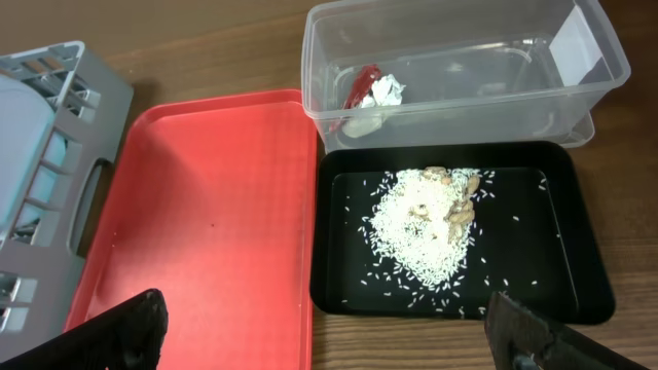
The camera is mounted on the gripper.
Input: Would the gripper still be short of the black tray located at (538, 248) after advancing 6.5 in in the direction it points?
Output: Yes.
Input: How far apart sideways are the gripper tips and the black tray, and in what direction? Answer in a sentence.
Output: Laterally, the black tray lies away from the gripper tips by 8.7 in to the right.
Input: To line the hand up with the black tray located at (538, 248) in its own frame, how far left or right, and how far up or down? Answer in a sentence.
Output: The in-plane displacement from the gripper axis to the black tray located at (538, 248) amounts to 8.7 in to the right and 5.3 in down.
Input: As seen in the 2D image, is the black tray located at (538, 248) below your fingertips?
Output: No.
